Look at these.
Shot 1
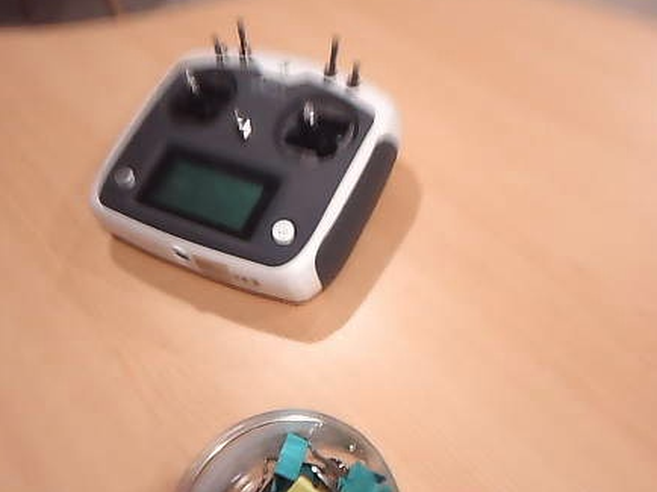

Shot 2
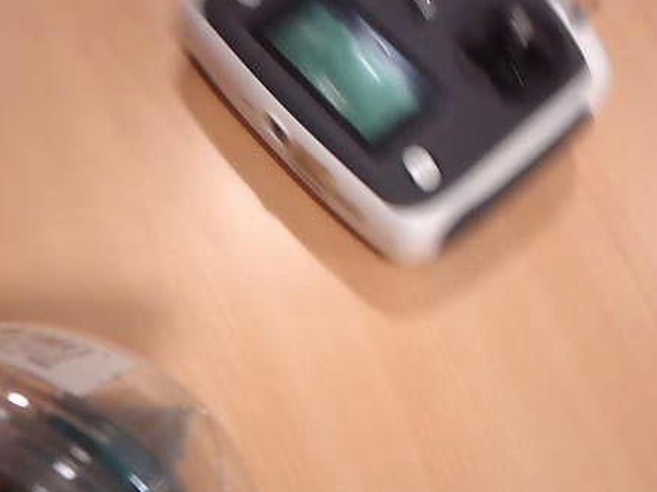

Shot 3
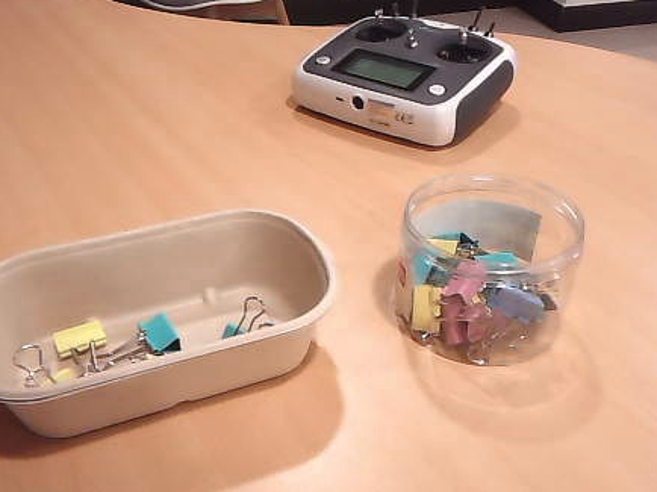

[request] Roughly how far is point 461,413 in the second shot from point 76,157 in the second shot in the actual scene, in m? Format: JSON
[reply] {"result_m": 0.21}
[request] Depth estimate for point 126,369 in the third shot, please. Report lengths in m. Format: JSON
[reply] {"result_m": 0.30}
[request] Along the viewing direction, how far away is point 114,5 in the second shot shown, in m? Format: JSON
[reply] {"result_m": 0.36}
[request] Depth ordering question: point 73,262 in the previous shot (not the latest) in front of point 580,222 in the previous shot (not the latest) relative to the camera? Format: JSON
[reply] {"result": true}
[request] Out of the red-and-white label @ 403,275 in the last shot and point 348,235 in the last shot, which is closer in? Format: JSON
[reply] {"result": "red-and-white label @ 403,275 in the last shot"}
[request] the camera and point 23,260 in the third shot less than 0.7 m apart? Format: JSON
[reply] {"result": true}
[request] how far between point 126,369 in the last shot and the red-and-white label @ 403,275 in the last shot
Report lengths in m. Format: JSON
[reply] {"result_m": 0.16}
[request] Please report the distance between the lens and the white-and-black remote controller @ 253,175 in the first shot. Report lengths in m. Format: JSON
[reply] {"result_m": 0.41}
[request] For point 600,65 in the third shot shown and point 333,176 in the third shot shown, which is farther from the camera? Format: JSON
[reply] {"result": "point 600,65 in the third shot shown"}
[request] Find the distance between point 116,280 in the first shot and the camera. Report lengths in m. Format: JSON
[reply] {"result_m": 0.44}
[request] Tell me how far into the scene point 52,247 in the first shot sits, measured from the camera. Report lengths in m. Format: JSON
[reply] {"result_m": 0.47}
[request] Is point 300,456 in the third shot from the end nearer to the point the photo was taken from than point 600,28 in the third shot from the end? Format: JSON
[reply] {"result": true}
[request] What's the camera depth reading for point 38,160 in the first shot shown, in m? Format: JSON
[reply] {"result_m": 0.52}
